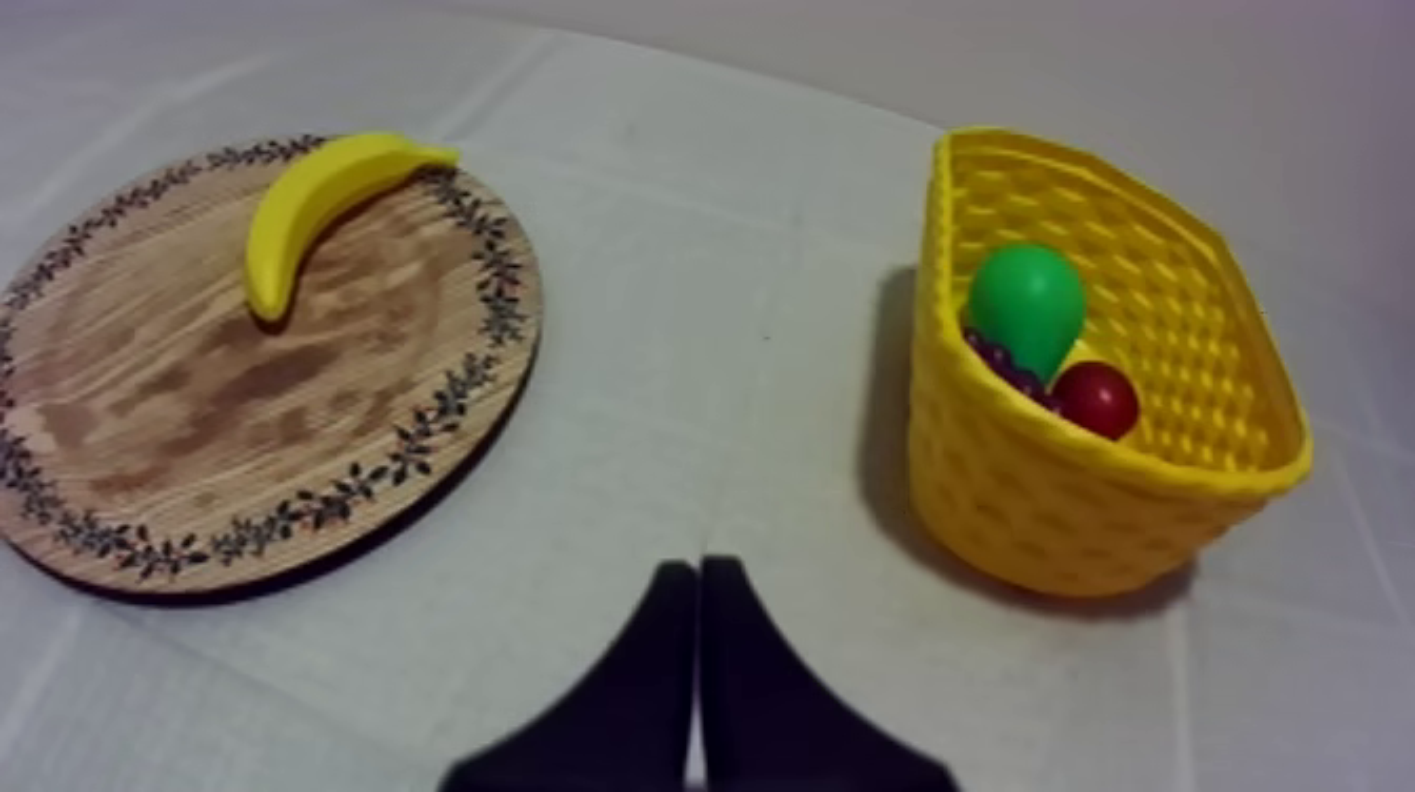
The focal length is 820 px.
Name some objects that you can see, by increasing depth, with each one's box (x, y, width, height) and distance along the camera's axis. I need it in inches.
- yellow basket: [908, 128, 404, 468], 10.9 in
- round wooden board: [0, 137, 541, 457], 11.3 in
- purple grape bunch: [962, 326, 97, 87], 14.3 in
- red toy fruit: [1051, 360, 88, 80], 14.5 in
- yellow banana: [244, 133, 215, 189], 15.0 in
- green toy fruit: [969, 244, 115, 139], 15.0 in

